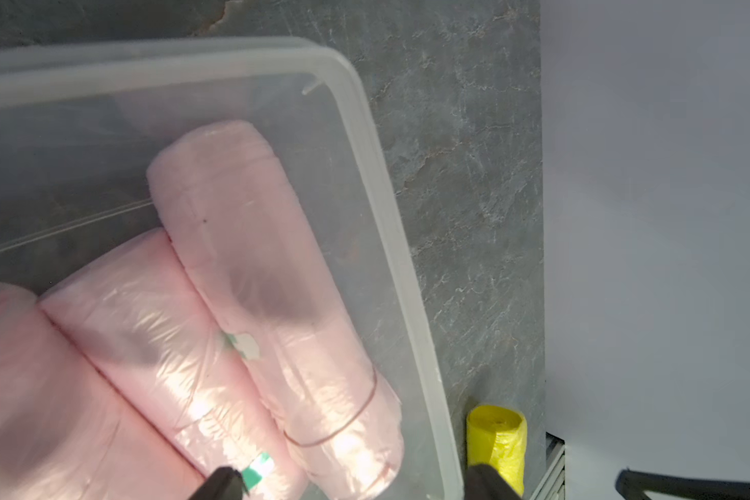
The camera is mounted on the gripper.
A tray lid slides in from the camera's right side. Which is hidden first: the yellow roll at (x=494, y=424) or the pink roll at (x=226, y=201)?
=> the yellow roll
Before grasping, the arm should get the storage box at (x=5, y=146) into the image centre. Should the camera yaw left or right?
=> left
Is the storage box at (x=5, y=146) most distant from the left or right edge of the photo?
=> right
Moving a pointer leftward across the image, is the yellow roll at (x=494, y=424) reached after the pink roll at (x=226, y=201)?
=> no
